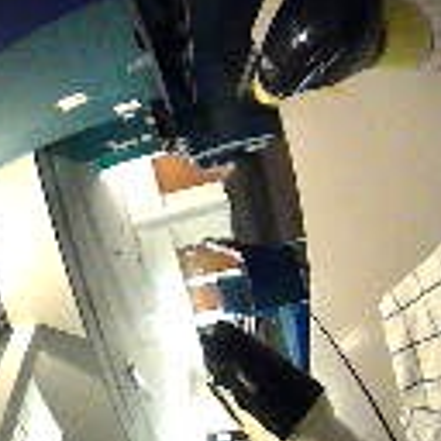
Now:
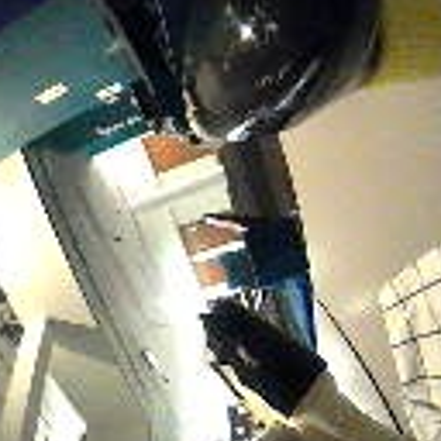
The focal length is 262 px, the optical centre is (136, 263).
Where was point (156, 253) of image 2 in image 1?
[154, 272]
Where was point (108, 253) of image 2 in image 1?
[107, 267]
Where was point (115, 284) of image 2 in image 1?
[110, 298]
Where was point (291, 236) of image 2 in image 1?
[289, 263]
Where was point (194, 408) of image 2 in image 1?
[174, 430]
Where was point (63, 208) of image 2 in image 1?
[68, 217]
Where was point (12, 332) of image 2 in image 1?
[0, 333]
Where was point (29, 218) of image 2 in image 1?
[33, 223]
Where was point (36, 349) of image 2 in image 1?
[22, 354]
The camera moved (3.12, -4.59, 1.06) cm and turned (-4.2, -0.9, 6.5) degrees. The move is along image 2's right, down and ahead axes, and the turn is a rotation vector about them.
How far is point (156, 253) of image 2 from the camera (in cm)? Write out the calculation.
Match in image 1: (154, 272)
Lens distortion: small
Corrected for the turn = (154, 272) rotated by (4.2, 0.9, -6.5) degrees = (158, 250)
Disparity in y = 250 - 253 = -3 px, too small to triangulate
Estimated depth ≈ 574.1 cm
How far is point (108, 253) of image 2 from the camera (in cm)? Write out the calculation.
Match in image 1: (107, 267)
Lens distortion: small
Corrected for the turn = (107, 267) rotated by (4.2, 0.9, -6.5) degrees = (111, 251)
Disparity in x = 111 - 108 = 3 px, too small to triangulate
Estimated depth ≈ 459.1 cm
